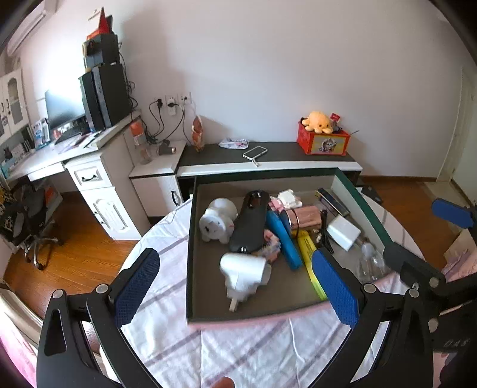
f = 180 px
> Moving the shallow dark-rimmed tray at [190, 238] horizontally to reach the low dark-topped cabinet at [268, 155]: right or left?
right
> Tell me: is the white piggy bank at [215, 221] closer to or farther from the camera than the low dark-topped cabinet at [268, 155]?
closer
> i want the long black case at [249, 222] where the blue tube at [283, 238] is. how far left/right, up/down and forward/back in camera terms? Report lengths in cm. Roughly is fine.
right 5, down 2 and back 1
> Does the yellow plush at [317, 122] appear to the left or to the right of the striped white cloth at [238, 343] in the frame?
right
